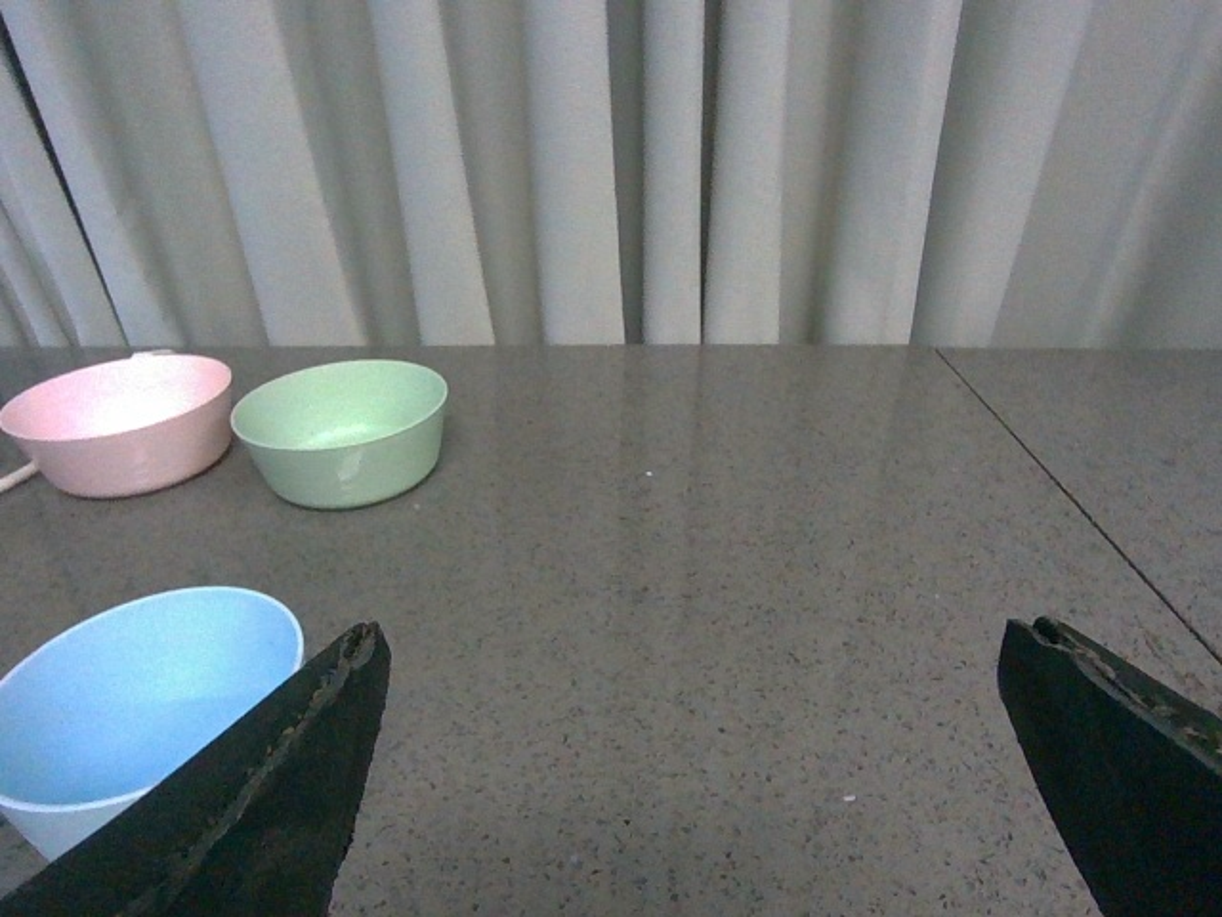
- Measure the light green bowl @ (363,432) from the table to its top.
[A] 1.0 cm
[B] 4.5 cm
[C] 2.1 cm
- B
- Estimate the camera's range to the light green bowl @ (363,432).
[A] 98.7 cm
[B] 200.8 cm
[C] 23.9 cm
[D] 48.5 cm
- D
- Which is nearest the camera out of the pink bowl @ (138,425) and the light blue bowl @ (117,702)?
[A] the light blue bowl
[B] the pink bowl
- A
